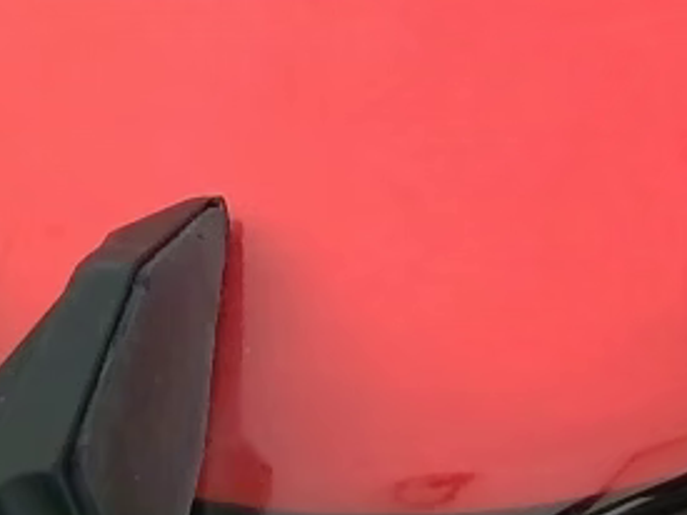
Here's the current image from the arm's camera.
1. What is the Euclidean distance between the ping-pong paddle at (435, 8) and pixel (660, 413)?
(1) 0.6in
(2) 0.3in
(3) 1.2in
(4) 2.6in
(4) 2.6in
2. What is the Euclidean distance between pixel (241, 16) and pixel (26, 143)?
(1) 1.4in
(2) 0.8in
(1) 1.4in
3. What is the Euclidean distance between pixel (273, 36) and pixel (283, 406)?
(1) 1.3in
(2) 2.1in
(2) 2.1in
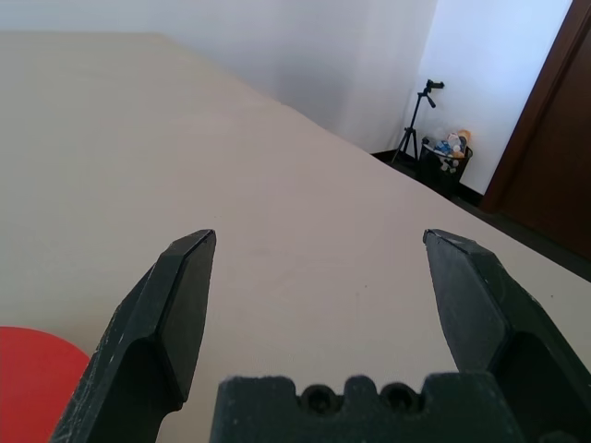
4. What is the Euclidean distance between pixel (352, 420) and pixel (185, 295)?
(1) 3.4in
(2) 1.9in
(2) 1.9in
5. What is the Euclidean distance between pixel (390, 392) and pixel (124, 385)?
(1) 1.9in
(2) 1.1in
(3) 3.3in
(1) 1.9in
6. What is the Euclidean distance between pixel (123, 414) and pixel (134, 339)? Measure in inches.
0.5in
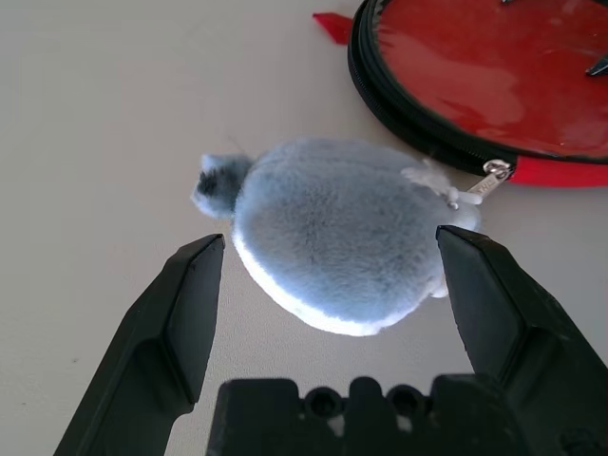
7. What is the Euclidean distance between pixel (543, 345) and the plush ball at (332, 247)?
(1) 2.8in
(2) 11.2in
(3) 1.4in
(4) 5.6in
(1) 2.8in
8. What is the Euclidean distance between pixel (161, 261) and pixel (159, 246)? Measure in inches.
0.3in
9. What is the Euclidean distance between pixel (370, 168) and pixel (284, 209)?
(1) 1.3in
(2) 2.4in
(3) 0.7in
(1) 1.3in
